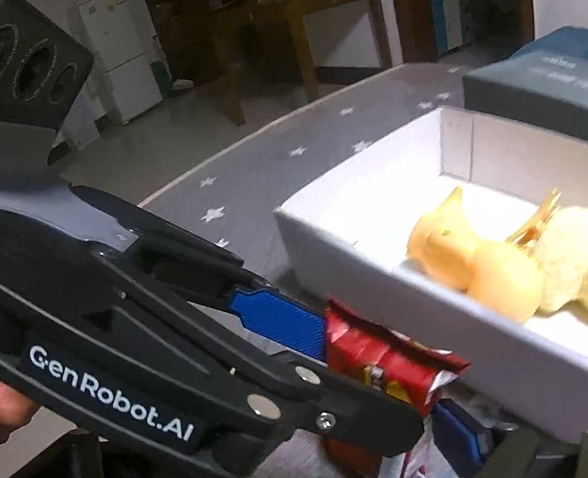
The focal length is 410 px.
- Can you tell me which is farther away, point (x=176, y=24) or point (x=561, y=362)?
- point (x=176, y=24)
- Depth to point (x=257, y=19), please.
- 6.6 ft
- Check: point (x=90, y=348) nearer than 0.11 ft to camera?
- no
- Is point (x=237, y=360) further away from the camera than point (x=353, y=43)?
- no
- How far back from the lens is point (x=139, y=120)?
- 12.5 ft
